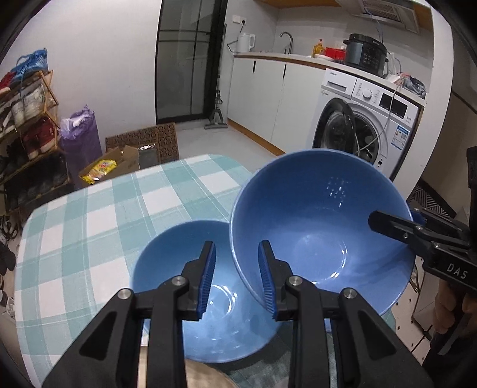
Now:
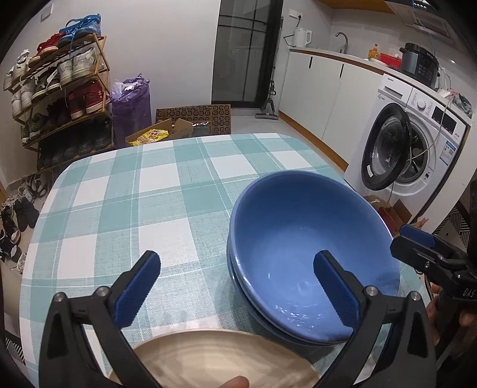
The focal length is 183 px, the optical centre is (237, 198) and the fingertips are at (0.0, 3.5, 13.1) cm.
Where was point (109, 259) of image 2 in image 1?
[73, 297]
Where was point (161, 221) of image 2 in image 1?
[105, 261]
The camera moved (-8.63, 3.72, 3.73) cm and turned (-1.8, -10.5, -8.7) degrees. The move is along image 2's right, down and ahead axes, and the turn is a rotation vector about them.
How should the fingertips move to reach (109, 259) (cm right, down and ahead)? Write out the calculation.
Same point in image 1: (73, 297)
Lens distortion: too large to triangulate
Depth by eye ≈ 19.4 cm
Right of the camera ≈ -17.3 cm
Down from the camera ≈ 8.3 cm
Offset = (right, down, depth) - fingertips = (-17.3, 8.3, 19.4) - (0.0, 3.5, 13.1) = (-17.3, 4.8, 6.3) cm
Would closing now pinch that exact spot? no
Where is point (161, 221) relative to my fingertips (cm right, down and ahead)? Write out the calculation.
Same point in image 1: (105, 261)
Lens distortion: too large to triangulate
Depth by eye ≈ 25.5 cm
Right of the camera ≈ -11.3 cm
Down from the camera ≈ 3.4 cm
Offset = (right, down, depth) - fingertips = (-11.3, 3.4, 25.5) - (0.0, 3.5, 13.1) = (-11.3, -0.1, 12.4) cm
Would closing now pinch that exact spot? no
